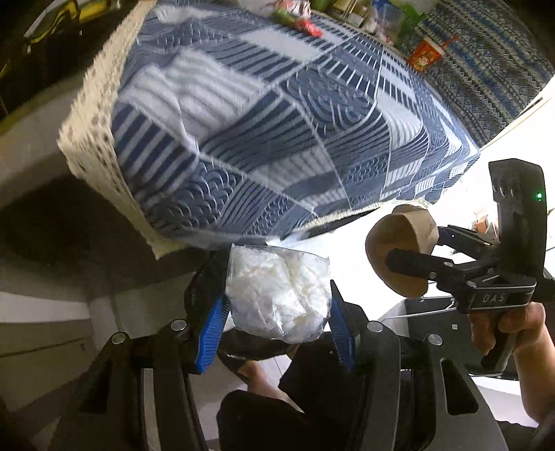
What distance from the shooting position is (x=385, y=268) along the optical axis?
0.530 ft

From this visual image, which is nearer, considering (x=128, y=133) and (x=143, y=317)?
(x=128, y=133)

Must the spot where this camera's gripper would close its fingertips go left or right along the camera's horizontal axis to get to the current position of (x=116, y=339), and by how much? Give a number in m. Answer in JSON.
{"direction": "left", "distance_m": 0.064}

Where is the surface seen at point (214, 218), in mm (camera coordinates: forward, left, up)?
(201, 62, 13)

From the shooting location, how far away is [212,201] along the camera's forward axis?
0.578ft

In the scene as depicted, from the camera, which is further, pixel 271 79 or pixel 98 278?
pixel 98 278

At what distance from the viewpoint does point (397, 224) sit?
0.460 ft

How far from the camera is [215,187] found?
0.552ft

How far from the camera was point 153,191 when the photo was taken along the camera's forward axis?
12.6 cm

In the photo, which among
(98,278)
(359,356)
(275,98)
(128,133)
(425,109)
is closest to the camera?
(359,356)

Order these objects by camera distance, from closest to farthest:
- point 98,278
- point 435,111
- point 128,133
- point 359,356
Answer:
point 359,356, point 128,133, point 435,111, point 98,278

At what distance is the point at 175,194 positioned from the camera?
5.42 inches

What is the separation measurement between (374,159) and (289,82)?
0.490ft

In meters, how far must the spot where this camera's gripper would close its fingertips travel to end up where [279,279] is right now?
0.04

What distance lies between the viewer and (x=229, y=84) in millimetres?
108

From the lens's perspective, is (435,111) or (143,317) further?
(143,317)

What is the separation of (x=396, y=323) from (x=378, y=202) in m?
1.04

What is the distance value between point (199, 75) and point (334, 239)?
3.693 ft

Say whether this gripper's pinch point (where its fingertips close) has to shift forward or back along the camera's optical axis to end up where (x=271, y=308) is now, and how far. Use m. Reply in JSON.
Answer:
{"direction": "back", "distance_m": 0.045}

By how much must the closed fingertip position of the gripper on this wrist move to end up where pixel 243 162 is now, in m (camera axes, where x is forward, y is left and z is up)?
(0.038, 0.029, 0.092)

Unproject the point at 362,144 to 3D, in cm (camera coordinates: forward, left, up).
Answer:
(18.8, -8.2, 8.6)

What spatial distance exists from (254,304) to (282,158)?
0.13m

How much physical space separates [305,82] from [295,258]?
132mm

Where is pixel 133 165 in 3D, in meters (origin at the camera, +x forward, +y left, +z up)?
(0.101, 0.086, 0.039)

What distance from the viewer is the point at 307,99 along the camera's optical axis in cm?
13.0

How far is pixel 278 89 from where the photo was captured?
0.396ft

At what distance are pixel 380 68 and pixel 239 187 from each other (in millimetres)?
303
